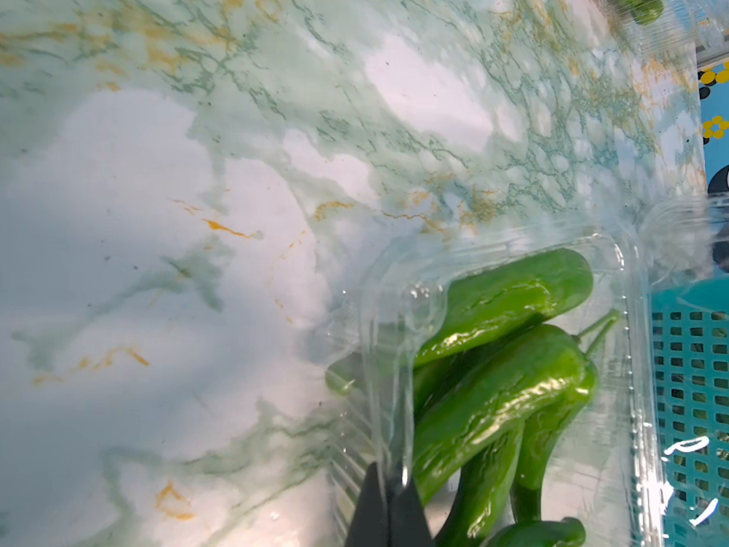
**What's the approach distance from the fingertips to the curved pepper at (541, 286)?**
60 mm

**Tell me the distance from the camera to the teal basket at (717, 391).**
261 mm

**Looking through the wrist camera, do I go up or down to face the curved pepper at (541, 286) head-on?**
up

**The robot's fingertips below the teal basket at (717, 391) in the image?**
yes

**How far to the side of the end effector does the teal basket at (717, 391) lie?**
right 227 mm

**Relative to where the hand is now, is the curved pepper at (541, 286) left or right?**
right

